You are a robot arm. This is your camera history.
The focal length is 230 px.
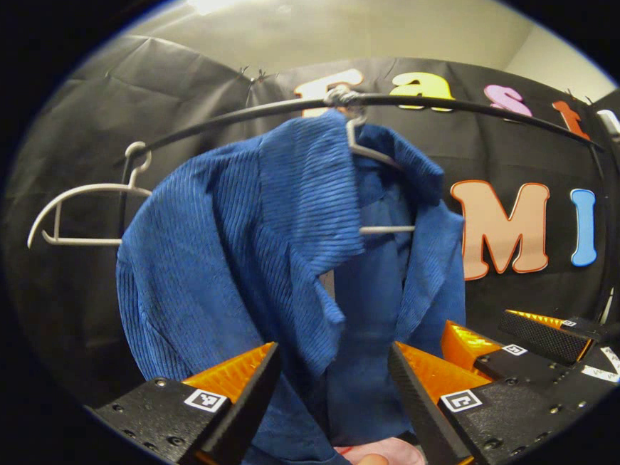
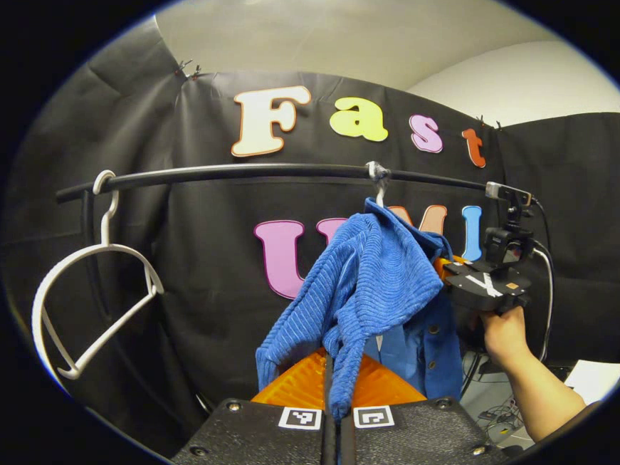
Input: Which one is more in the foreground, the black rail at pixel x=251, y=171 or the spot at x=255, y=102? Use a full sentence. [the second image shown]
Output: Of the black rail at pixel x=251, y=171 and the spot at x=255, y=102, the one in front from the camera's view is the black rail at pixel x=251, y=171.
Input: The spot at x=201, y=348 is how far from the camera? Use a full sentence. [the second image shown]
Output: The z-distance from the camera to the spot at x=201, y=348 is 55.4 cm.
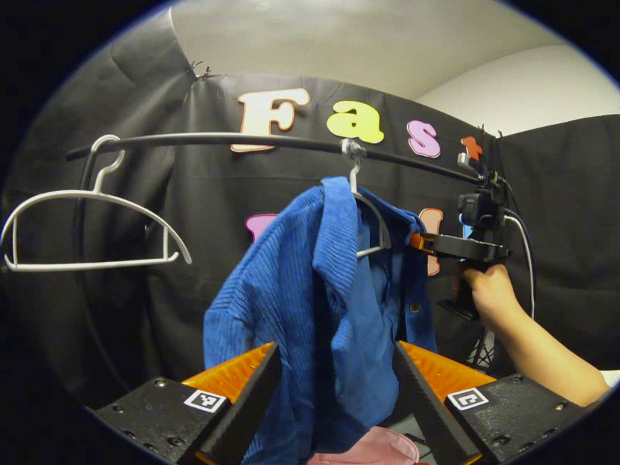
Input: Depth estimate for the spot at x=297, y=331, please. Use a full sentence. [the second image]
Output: The depth of the spot at x=297, y=331 is 12.6 cm.
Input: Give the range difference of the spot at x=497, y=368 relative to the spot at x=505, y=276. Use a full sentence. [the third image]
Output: How much farther the spot at x=497, y=368 is than the spot at x=505, y=276 from the camera: 56.4 cm.
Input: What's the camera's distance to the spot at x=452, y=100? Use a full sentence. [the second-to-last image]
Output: The spot at x=452, y=100 is at a depth of 124.4 cm.
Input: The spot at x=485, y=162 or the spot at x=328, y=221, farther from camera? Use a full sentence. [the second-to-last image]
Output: Between the spot at x=485, y=162 and the spot at x=328, y=221, the one lying at greater depth is the spot at x=485, y=162.
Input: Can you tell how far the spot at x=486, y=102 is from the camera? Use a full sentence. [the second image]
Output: Looking through the camera, the spot at x=486, y=102 is about 98.6 cm away.
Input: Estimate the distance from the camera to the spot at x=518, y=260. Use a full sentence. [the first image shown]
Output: The spot at x=518, y=260 sits 40.4 cm from the camera.
